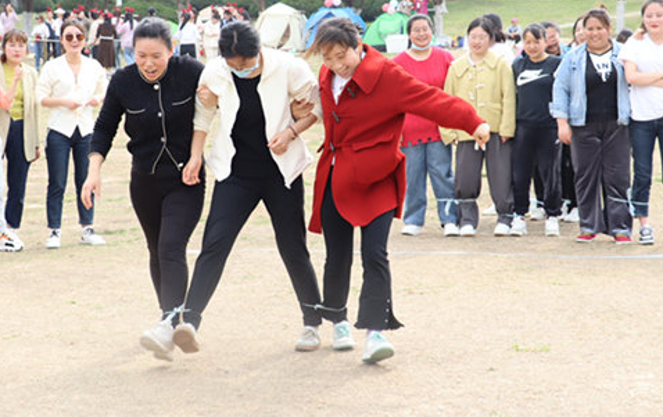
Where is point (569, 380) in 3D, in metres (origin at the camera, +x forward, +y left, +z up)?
(5.05, -1.19, -0.86)

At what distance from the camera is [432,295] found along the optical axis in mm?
6997

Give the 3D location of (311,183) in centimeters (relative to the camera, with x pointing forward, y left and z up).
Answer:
(1258, 25, 31)

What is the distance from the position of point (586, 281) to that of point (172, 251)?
3.26 m

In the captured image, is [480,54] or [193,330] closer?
[193,330]

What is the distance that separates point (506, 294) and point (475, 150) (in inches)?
101

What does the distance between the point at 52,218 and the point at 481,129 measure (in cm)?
504

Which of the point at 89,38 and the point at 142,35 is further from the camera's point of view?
the point at 89,38

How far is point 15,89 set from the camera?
8.78 meters

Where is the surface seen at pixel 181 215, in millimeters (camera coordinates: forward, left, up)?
(5530, 822, -38)

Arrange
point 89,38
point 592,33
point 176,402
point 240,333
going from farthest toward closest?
point 89,38 > point 592,33 > point 240,333 > point 176,402

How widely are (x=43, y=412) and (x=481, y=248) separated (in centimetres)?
475

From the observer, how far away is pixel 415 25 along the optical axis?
906 centimetres

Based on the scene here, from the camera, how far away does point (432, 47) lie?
9332 mm

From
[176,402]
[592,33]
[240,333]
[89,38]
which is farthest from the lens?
[89,38]

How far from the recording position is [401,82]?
5.36 metres

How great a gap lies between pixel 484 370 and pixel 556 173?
14.6 feet

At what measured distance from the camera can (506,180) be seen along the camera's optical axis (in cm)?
931

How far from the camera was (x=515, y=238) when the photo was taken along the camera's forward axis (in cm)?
920

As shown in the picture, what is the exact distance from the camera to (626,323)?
6.12 meters

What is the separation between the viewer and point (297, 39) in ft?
144

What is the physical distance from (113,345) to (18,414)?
1200 mm

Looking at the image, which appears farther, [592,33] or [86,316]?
[592,33]
